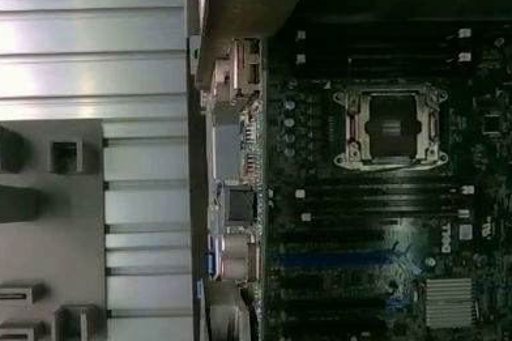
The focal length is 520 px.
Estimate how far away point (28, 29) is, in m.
0.471
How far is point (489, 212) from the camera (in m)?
0.461
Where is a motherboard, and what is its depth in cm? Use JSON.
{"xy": [402, 153], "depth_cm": 45.6}
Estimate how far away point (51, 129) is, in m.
0.471
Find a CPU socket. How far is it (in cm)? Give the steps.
Pixel: (391, 118)
Edge pixels: (347, 128), (440, 126)
Apparent span = sqrt((440 - 347)^2 + (128 - 126)^2) = 93 px
True span ≈ 8.3 cm
Distance from the camera = focal length * true span / apparent span = 520 * 8.3 / 93 = 46.4 cm
